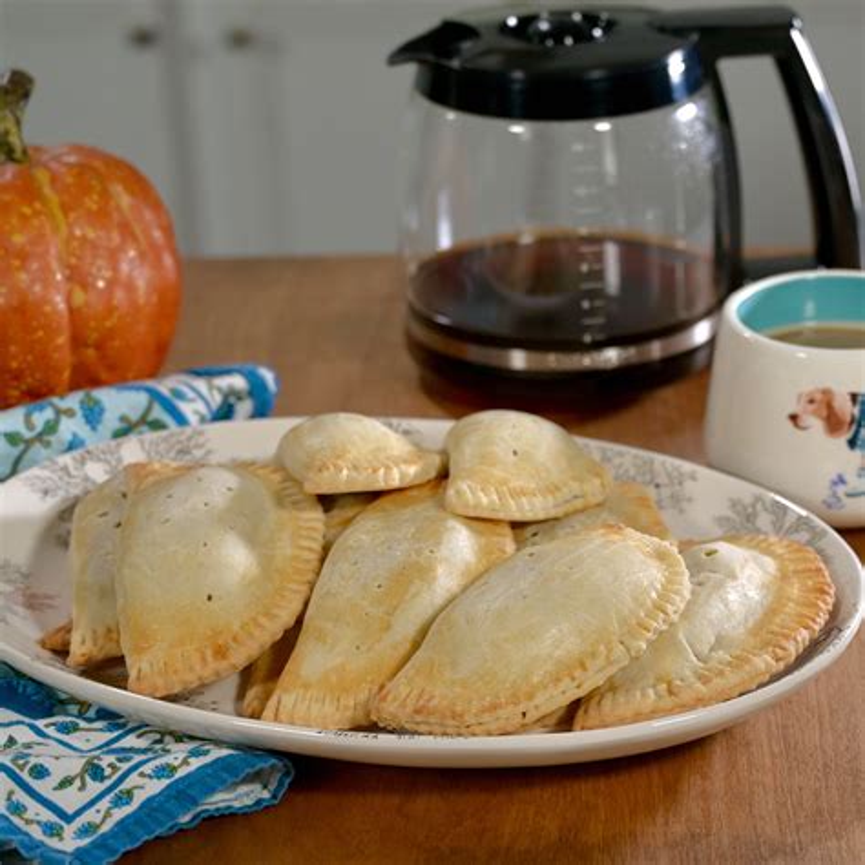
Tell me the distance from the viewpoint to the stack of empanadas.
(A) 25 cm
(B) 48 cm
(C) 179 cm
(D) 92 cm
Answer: (D) 92 cm
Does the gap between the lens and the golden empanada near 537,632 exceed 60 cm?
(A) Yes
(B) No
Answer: (A) Yes
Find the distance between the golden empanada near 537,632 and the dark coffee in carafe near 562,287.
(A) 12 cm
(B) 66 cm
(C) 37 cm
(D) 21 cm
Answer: (C) 37 cm
